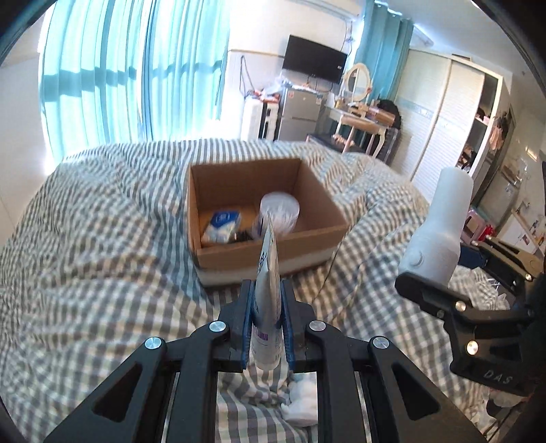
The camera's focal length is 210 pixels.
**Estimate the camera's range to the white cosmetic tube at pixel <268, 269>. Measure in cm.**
Estimated at 9 cm.

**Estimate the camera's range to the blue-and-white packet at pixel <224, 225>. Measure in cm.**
Estimated at 36 cm.

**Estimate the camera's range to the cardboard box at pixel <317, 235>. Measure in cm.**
Estimated at 27 cm.

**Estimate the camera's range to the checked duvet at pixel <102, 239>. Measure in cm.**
Estimated at 24 cm.

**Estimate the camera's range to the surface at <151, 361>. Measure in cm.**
Estimated at 5 cm.

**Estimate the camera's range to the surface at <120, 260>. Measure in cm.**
Estimated at 22 cm.

